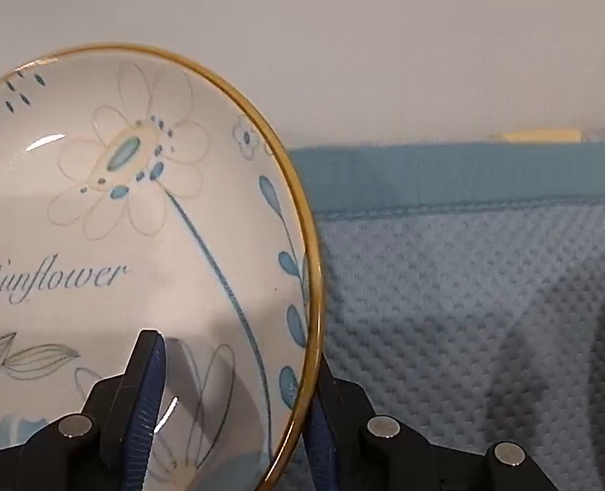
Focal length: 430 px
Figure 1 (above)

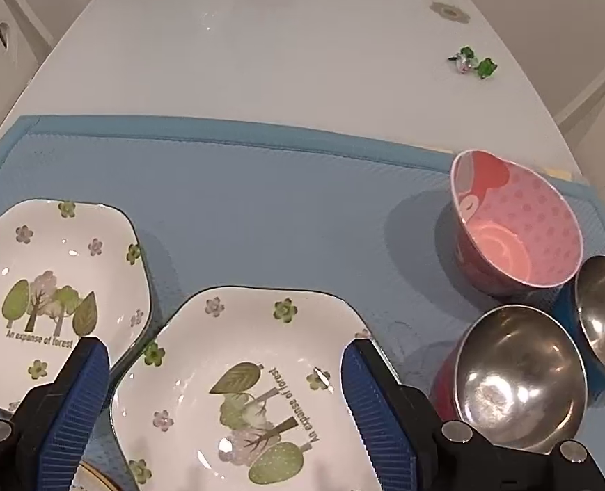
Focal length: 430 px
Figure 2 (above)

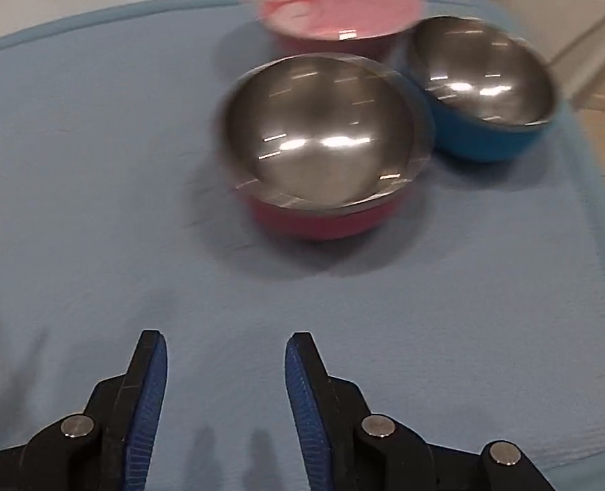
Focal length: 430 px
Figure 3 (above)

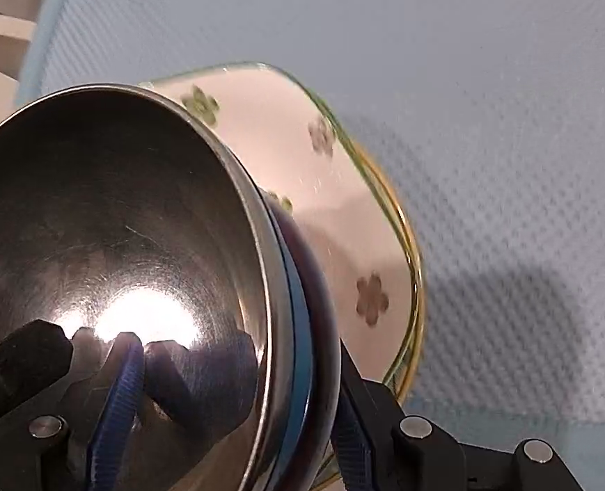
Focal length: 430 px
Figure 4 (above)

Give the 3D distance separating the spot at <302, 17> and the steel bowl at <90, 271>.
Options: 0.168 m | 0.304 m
0.168 m
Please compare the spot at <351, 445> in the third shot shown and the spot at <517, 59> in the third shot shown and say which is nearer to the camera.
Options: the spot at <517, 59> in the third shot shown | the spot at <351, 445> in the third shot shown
the spot at <351, 445> in the third shot shown
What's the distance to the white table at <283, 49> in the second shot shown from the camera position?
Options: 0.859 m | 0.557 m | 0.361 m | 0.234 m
0.557 m
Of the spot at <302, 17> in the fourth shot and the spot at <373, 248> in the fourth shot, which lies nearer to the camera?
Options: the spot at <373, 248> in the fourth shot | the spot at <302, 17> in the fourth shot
the spot at <373, 248> in the fourth shot
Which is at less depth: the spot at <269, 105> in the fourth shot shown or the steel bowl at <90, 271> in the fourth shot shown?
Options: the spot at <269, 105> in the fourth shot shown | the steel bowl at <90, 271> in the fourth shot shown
the steel bowl at <90, 271> in the fourth shot shown
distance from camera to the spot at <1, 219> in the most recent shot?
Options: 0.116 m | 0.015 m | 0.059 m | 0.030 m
0.116 m
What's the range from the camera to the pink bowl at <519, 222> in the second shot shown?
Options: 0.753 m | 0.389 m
0.389 m
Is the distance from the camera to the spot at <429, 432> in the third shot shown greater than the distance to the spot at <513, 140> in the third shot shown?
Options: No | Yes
No
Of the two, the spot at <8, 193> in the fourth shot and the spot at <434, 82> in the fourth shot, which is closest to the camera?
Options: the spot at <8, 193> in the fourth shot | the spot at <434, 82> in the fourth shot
the spot at <8, 193> in the fourth shot
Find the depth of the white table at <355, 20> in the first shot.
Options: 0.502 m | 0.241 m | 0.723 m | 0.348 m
0.241 m
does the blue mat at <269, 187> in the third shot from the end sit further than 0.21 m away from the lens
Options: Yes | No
Yes
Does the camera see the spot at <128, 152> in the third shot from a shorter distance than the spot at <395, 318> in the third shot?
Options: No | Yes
No
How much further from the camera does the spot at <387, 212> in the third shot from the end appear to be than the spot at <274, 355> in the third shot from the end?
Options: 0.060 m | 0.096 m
0.096 m
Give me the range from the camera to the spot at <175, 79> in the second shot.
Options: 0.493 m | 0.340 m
0.493 m
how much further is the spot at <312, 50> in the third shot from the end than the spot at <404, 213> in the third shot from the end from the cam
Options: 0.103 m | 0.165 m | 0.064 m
0.165 m
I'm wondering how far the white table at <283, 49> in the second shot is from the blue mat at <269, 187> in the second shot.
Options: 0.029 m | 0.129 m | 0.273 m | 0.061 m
0.273 m
